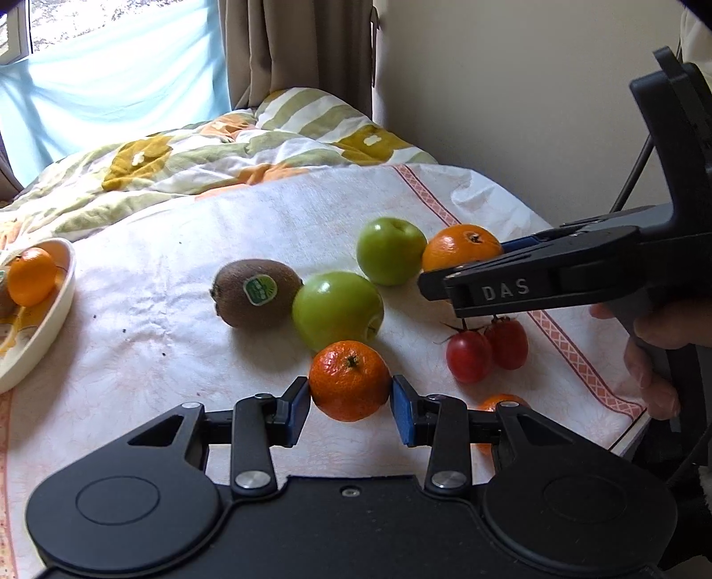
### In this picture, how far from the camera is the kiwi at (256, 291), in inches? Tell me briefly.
Roughly 8.1 in.

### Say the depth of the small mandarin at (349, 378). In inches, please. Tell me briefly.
I'd estimate 5.3 in.

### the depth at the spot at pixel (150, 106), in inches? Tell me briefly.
That's 42.0 in.

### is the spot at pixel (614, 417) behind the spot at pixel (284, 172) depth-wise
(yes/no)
No.

